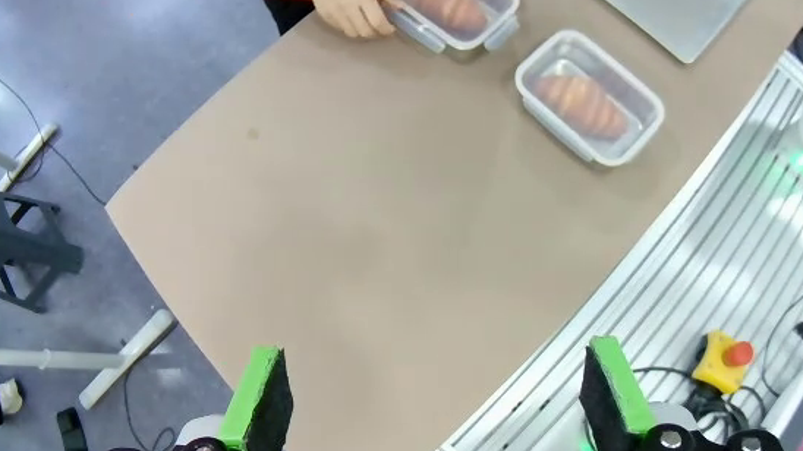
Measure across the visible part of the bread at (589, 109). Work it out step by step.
Real size ≈ 13.0 cm
Edges: (551, 76), (620, 136)
Size in the image = sqrt((620 - 551)^2 + (136 - 76)^2) = 91 px
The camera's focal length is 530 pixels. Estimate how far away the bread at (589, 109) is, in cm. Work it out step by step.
Depth = focal length * real size / size in the image = 530 * 13.0 / 91 = 75.7 cm
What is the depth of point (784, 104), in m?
0.88
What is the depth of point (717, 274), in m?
0.81
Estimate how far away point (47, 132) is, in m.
1.71
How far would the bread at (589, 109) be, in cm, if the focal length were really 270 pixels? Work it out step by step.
Depth = focal length * real size / size in the image = 270 * 13.0 / 91 = 38.6 cm
